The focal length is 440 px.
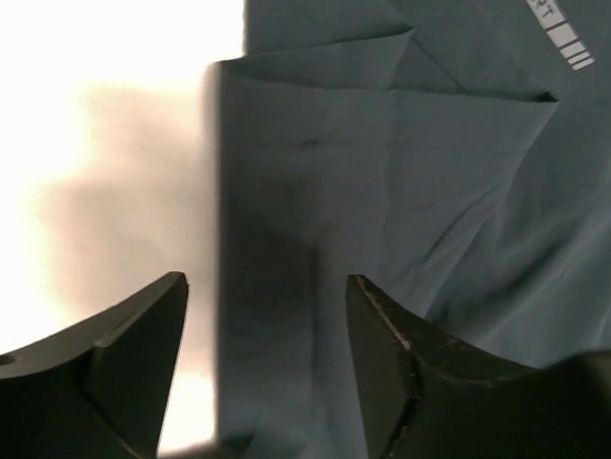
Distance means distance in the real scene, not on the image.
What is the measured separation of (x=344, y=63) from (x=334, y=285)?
90 millimetres

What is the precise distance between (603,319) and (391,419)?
0.219 meters

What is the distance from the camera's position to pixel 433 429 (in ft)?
0.205

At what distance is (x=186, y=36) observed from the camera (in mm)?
145

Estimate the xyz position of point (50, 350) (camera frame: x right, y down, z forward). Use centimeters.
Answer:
(-4.8, 2.3, 7.9)

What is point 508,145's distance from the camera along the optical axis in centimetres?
19.4

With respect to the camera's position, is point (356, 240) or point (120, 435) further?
point (356, 240)

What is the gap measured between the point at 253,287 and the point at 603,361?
0.155 m

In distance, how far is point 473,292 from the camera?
0.727ft

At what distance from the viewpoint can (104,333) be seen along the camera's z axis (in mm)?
89

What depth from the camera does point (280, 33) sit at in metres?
0.151

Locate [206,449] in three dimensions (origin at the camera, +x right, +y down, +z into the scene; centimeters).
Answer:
(-4.9, 10.9, 21.1)

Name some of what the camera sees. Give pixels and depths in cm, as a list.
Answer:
- dark cloth [433, 186]: 18.9 cm

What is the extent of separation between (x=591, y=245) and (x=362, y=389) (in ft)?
0.584

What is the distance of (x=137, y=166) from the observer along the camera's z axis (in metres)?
0.156

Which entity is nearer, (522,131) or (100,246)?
(100,246)

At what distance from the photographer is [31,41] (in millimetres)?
134
